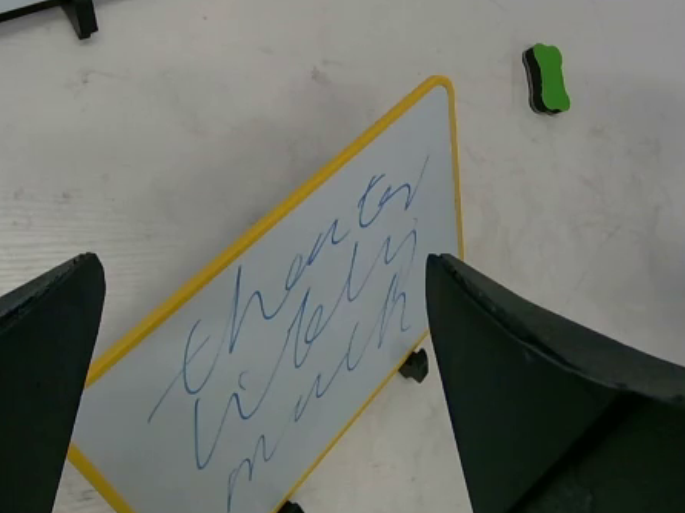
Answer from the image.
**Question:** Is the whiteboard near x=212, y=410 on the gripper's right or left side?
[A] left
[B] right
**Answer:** A

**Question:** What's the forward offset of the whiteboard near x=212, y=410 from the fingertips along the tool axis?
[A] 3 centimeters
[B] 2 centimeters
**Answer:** A

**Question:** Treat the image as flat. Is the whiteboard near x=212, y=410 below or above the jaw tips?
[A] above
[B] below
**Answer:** B

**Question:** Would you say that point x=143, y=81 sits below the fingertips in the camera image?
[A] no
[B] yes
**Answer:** A

